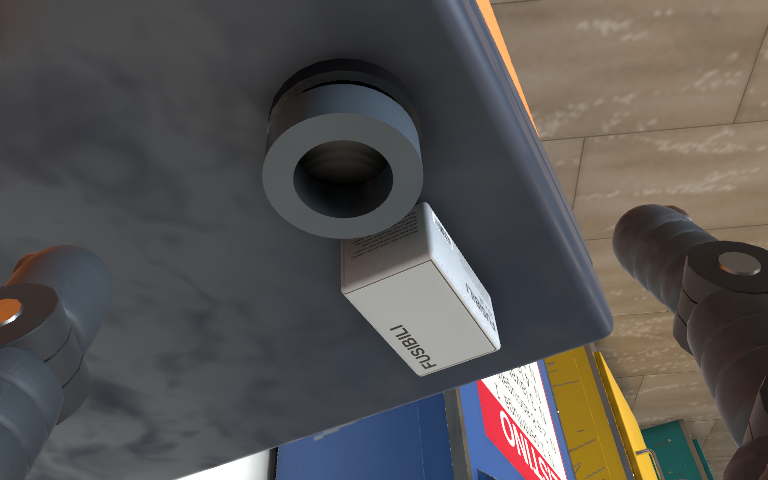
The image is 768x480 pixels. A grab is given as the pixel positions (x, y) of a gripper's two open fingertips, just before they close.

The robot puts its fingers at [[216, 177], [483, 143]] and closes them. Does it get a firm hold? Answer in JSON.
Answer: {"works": true}

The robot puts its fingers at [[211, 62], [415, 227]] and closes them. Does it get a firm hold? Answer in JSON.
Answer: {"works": false, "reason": "blocked"}

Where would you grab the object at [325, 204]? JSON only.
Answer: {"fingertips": [[231, 139], [454, 141]]}

